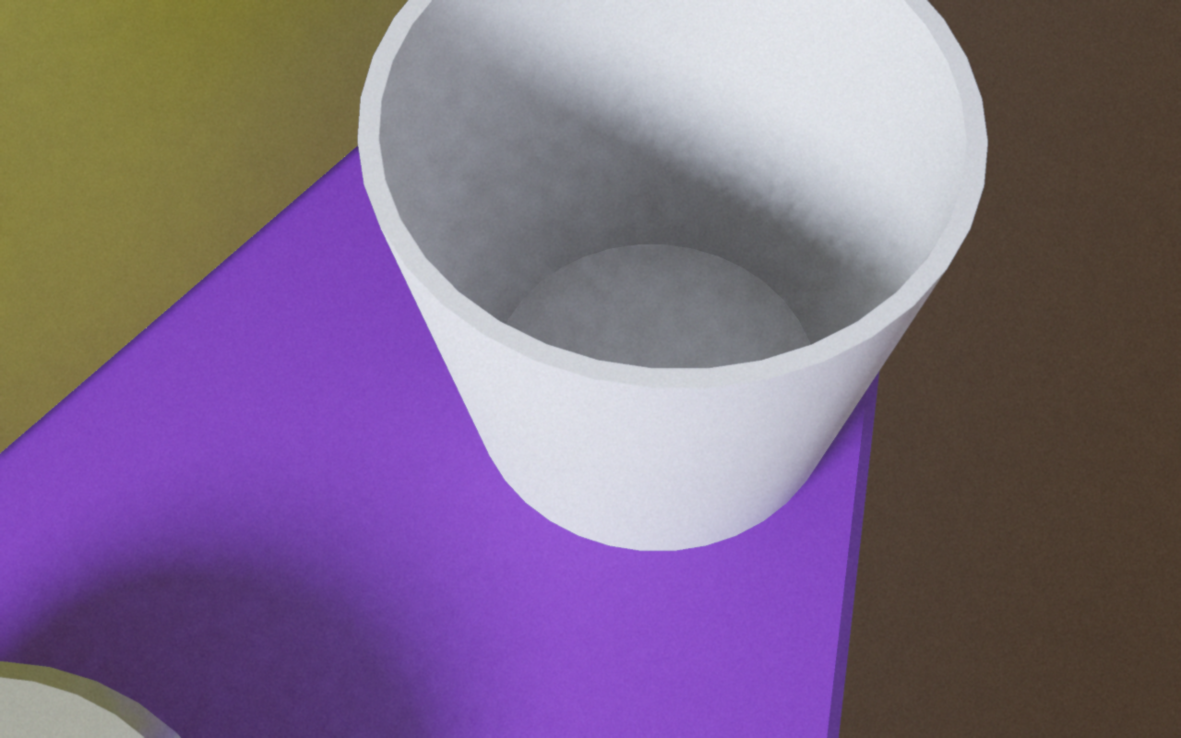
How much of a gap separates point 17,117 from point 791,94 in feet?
0.406

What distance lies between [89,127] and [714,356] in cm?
11.4

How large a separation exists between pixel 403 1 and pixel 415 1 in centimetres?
6.4

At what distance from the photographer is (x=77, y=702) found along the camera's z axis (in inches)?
11.11

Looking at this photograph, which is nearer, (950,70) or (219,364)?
(950,70)

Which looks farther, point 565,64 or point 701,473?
point 565,64

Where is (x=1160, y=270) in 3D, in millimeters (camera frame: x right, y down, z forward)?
(428, -74, 1480)

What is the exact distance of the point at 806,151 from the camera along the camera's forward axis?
1.090 feet

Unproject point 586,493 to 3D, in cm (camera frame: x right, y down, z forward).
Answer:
(-0.1, 2.0, 31.2)

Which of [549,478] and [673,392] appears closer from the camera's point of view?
[673,392]

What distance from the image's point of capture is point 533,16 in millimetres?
316

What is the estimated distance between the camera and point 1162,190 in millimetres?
1519

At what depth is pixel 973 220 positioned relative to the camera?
1503 millimetres

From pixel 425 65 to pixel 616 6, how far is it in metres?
0.038

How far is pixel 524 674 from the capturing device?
322mm

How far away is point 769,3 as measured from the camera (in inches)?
12.49

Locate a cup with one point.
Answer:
(668, 233)

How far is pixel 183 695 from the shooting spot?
0.320 meters
